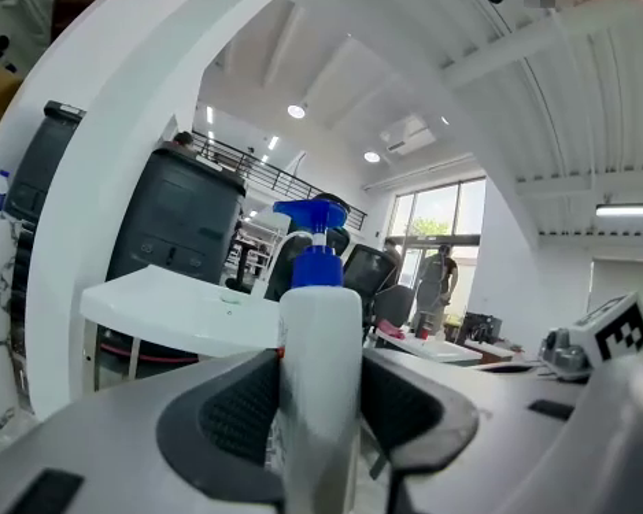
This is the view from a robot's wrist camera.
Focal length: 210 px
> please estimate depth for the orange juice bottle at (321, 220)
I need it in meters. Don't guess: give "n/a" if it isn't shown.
n/a
> Point to a bottle, then give the depth in meters. Don't guess: give "n/a" if it isn't shown.
(321, 377), 0.09m
